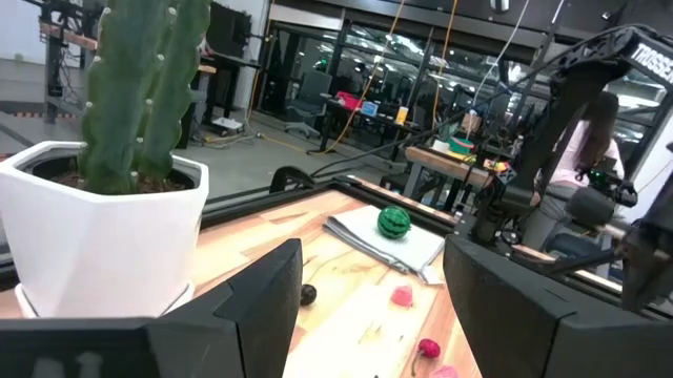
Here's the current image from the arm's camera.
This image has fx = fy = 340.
Q1. Does the green ball fail to be nearer the lens than the dark berry?
1: yes 2: no
A1. 1

Q2. Would the dark berry need a longer hook than the green ball to pull it in to the camera?
1: no 2: yes
A2. 1

